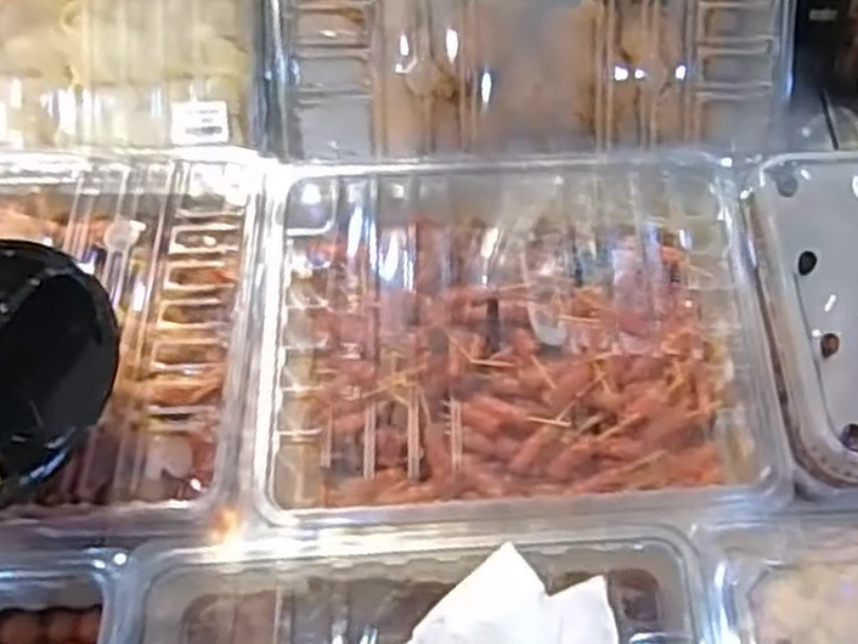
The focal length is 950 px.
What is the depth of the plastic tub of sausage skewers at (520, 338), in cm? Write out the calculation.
Edge pixels: (263, 338), (768, 341)
Physical size ≈ 36.7 cm
Size in pixels = sqrt((768 - 263)^2 + (341 - 338)^2) = 505 px
Depth = focal length * physical size / size in pixels = 950 * 36.7 / 505 = 69.0 cm
